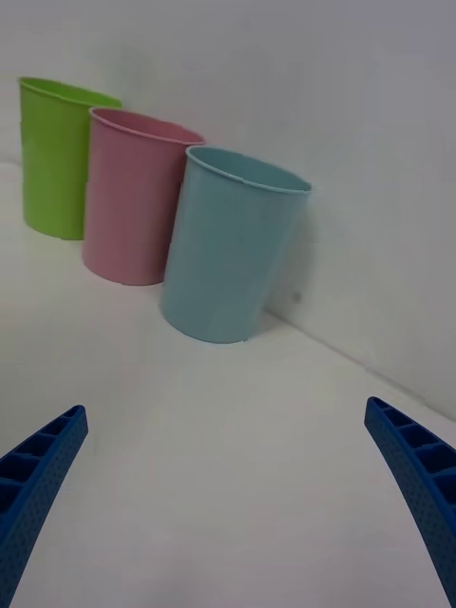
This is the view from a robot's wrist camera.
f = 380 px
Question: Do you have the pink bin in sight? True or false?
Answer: true

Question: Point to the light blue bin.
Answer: (234,252)

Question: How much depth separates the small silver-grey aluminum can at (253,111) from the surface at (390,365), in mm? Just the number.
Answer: small silver-grey aluminum can not found

